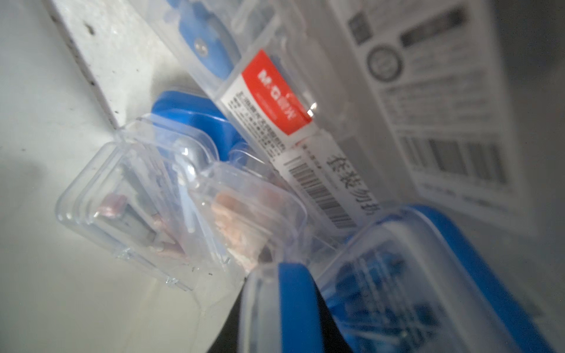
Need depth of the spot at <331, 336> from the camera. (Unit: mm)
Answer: 61 mm.
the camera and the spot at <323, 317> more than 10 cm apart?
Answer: No.
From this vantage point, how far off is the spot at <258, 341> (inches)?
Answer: 2.2 in.
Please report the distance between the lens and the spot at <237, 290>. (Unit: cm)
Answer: 26.3 cm.
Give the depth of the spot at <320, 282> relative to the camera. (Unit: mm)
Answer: 102 mm.
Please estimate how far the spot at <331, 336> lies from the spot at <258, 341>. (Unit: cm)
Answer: 2.3 cm.
